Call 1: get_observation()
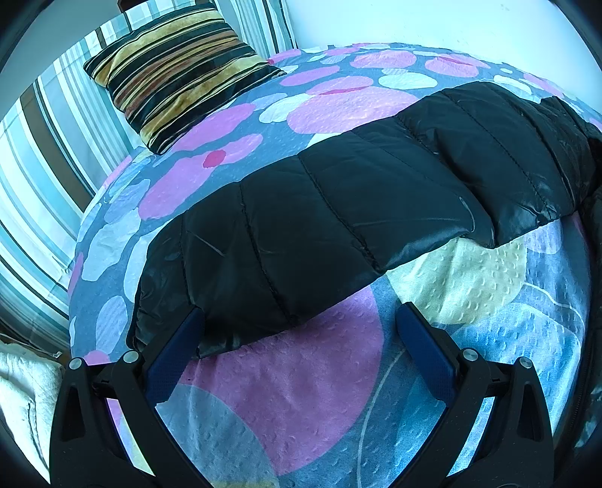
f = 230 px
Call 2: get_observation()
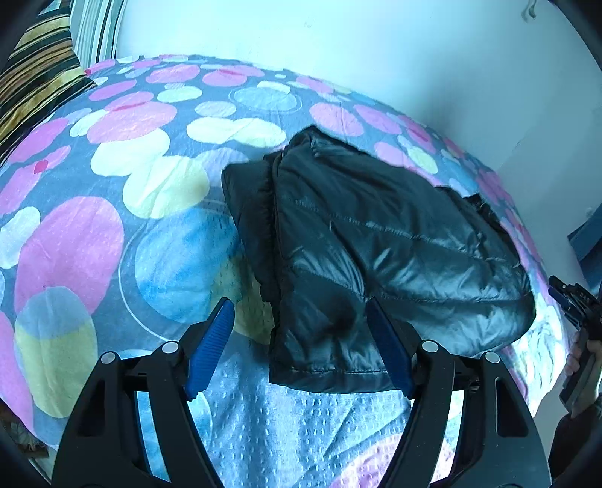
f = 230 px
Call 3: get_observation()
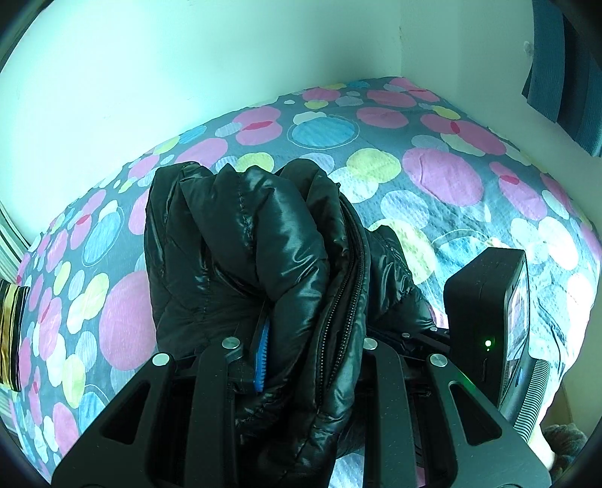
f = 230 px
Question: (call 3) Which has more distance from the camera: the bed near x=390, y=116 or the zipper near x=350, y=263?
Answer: The bed is further away.

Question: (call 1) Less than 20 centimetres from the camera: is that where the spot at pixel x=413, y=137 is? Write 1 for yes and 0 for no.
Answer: 1

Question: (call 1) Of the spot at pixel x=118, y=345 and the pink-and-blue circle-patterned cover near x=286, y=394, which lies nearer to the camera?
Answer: It looks like the pink-and-blue circle-patterned cover near x=286, y=394 is nearer.

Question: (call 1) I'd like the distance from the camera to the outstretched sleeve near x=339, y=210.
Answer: 11.4 centimetres from the camera.

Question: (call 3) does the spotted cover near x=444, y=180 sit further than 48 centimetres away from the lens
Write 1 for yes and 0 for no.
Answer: 0

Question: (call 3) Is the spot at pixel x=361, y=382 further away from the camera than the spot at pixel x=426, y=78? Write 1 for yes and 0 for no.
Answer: 0

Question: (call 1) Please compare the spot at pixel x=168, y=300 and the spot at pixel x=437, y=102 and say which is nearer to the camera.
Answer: The spot at pixel x=168, y=300 sits closer.

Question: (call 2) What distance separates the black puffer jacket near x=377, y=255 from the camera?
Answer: Its depth is about 14.7 centimetres.

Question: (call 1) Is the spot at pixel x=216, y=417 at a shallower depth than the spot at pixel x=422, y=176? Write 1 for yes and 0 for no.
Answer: 1

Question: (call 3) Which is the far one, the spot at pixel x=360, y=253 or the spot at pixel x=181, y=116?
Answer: The spot at pixel x=181, y=116, by depth.

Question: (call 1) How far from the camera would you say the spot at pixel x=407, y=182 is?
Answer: Approximately 10.6 centimetres.

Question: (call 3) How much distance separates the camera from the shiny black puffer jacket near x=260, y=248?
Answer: Close to 10.9 centimetres.

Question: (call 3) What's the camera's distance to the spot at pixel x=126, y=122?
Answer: Around 51.1 centimetres.

